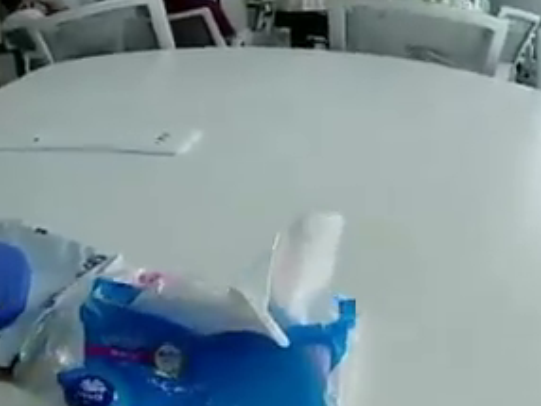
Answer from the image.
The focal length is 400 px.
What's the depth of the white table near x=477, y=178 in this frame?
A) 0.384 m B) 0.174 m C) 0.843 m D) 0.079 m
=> A
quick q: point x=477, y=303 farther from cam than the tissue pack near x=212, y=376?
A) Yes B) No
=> A
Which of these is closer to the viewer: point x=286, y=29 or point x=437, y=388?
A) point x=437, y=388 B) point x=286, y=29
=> A
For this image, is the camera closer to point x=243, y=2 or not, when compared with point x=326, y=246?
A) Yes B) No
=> B
